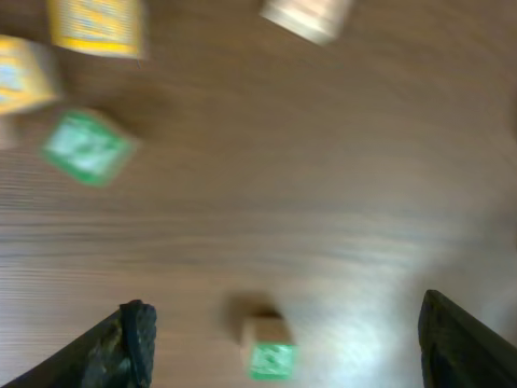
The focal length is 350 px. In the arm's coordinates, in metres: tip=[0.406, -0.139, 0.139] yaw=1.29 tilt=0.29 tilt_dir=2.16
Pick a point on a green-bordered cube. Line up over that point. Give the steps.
Green-bordered cube: at (88, 149)
Spot straight below the gripper: (233, 193)
Offset right in the image: about -0.077 m
Offset up in the image: about 0.034 m
Image right, in the arm's axes = (cos(yaw), sin(yaw)) = (cos(1.29), sin(1.29)) = (0.277, 0.961)
Image up, in the arm's axes = (-sin(yaw), cos(yaw)) = (-0.961, 0.277)
Move = offset right * image right + offset up * image up = -0.077 * (0.277, 0.961) + 0.034 * (-0.961, 0.277) = (-0.054, -0.065) m
New position = tip + move = (0.406, -0.139) + (-0.054, -0.065) = (0.352, -0.204) m
Distance to move = sqrt((-0.054)^2 + (-0.065)^2) = 0.085 m
Lined up before moving (within 0.02 m)? 0.085 >= 0.02, so no
